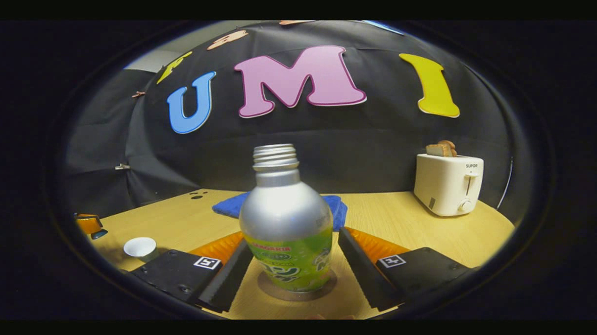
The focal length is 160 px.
Looking through the camera, the spot at (379,261) is about three inches away.
The depth of the spot at (214,277) is two inches.
In this image, the depth of the spot at (281,149) is roughly four inches.
For the spot at (351,100) versus the spot at (391,259), the deeper object is the spot at (351,100).
Measured from the camera, the spot at (368,207) is fourteen inches away.
The distance between the camera and the spot at (273,94) comes out to sixteen inches.
